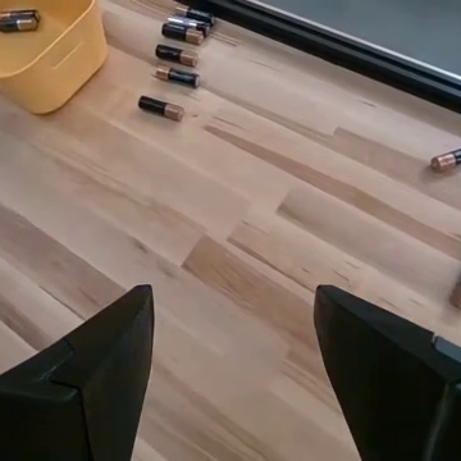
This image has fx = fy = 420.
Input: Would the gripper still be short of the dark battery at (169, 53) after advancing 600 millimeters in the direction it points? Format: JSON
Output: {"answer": false}
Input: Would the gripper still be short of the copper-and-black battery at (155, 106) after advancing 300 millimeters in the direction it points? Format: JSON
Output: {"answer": true}
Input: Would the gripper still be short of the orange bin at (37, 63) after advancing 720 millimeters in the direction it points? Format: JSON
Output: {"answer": false}
